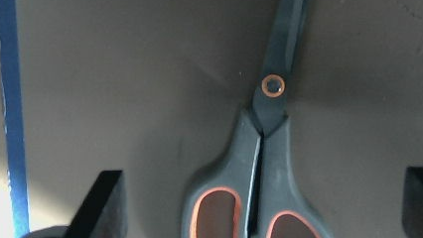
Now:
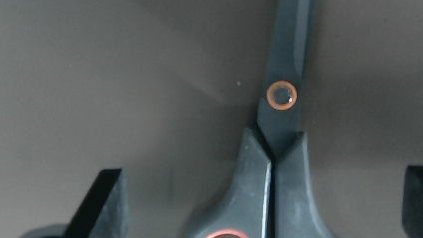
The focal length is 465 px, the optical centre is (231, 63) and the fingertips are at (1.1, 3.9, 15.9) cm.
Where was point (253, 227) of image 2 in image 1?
[243, 187]
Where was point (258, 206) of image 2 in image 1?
[248, 171]
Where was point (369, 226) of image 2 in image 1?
[334, 194]
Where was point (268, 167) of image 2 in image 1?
[258, 140]
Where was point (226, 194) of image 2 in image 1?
[224, 160]
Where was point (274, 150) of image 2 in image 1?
[263, 127]
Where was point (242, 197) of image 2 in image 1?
[236, 163]
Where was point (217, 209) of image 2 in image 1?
[216, 171]
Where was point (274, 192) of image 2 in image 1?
[261, 161]
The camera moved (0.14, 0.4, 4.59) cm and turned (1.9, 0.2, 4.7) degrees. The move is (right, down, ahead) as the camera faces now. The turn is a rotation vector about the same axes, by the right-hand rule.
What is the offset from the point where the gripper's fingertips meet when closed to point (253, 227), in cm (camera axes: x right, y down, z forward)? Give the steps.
In image 1: (243, 187)
Lens distortion: small
With the camera's turn undone = (243, 187) rotated by (-1.9, -0.2, -4.7) degrees = (252, 202)
Parallax in y = 202 − 227 = -25 px
Pixels from centre = 202 − 63 = 139 px
Depth = (focal length × move down − pixels from centre × move ahead) / parallax = (465 × 0.4 − 139 × 4.59) / (-25) = (186 − 638.01) / (-25) = -452.01 / (-25) = 18.1 cm
Right of the camera = (x − centre x) × depth / focal length = (253 − 231) × 18.1 / 465 = 0.9 cm
Down from the camera = (y − centre y) × depth / focal length = (227 − 63) × 18.1 / 465 = 6.4 cm
From the fingertips = (right, down, depth) − fingertips = (0.9, 6.4, 18.1) − (1.1, 3.9, 15.9) = (-0.2, 2.5, 2.2) cm
If I closed now, would that point be between the fingertips? no
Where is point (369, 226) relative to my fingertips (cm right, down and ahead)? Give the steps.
In image 1: (334, 194)
Lens distortion: small
With the camera's turn undone = (334, 194) rotated by (-1.9, -0.2, -4.7) degrees = (344, 202)
Parallax in x = 344 − 369 = -25 px
Pixels from centre = 344 − 231 = 113 px
Depth = (focal length × move right − pixels from centre × move ahead) / parallax = (465 × 0.14 − 113 × 4.59) / (-25) = (65.1 − 518.67) / (-25) = -453.57 / (-25) = 18.1 cm
Right of the camera = (x − centre x) × depth / focal length = (369 − 231) × 18.1 / 465 = 5.4 cm
Down from the camera = (y − centre y) × depth / focal length = (226 − 63) × 18.1 / 465 = 6.3 cm
From the fingertips = (right, down, depth) − fingertips = (5.4, 6.3, 18.1) − (1.1, 3.9, 15.9) = (4.3, 2.4, 2.2) cm
If I closed now, would that point be between the fingertips? no
